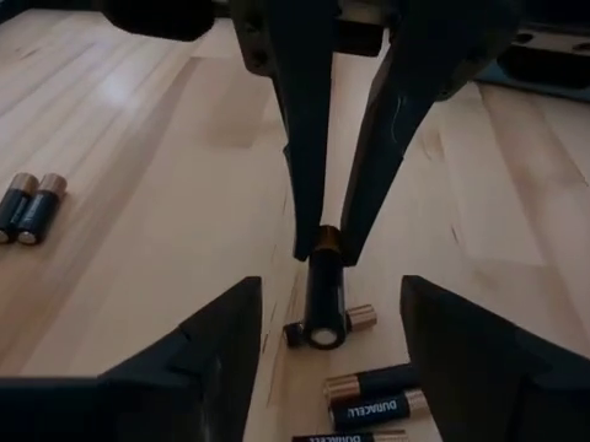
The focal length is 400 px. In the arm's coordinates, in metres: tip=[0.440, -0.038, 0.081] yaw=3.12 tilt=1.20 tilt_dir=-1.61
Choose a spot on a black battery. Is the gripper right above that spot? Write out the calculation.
Black battery: at (322, 289)
Where the gripper would land: (329, 294)
Gap right in the image ≈ -0.002 m
Gap up in the image ≈ -0.002 m
Image right, in the arm's axes = (cos(yaw), sin(yaw)) = (cos(3.12), sin(3.12)) = (-1.000, 0.022)
Image up, in the arm's axes = (-sin(yaw), cos(yaw)) = (-0.022, -1.000)
Move = gap right × image right + gap up × image up = -0.002 × (-1.000, 0.022) + (-0.002) × (-0.022, -1.000) = (0.002, 0.002) m
Goal = tip + move = (0.440, -0.038) + (0.002, 0.002) = (0.442, -0.036) m
Length of the move = √(0.002² + 0.002²) = 0.003 m
Lined up (within 0.02 m)? 0.003 < 0.02, so yes
